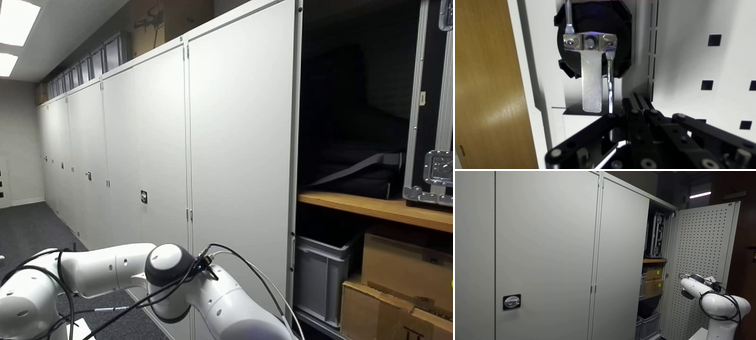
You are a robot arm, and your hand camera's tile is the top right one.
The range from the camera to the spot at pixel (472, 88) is 122 cm.
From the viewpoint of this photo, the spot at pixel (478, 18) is 108 cm away.
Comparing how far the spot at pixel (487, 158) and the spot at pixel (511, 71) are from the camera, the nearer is the spot at pixel (511, 71).
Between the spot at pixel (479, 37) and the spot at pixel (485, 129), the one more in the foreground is the spot at pixel (479, 37).
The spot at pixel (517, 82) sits 121 cm from the camera.
